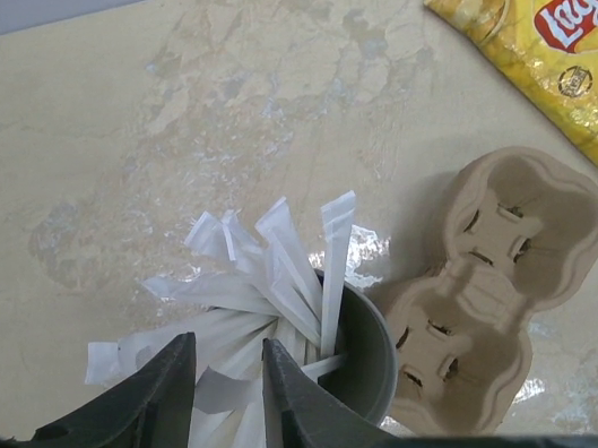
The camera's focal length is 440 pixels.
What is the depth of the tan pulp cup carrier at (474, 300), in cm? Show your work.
Physical size ~ 21.2 cm
Opposite edges: (402, 423), (557, 161)
Apparent size = sqrt((557 - 402)**2 + (423 - 161)**2) = 304 px
Depth = focal length * physical size / apparent size = 440 * 21.2 / 304 = 30.7 cm
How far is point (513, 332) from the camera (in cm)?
30.4
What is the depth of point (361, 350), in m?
0.254
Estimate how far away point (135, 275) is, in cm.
38.5
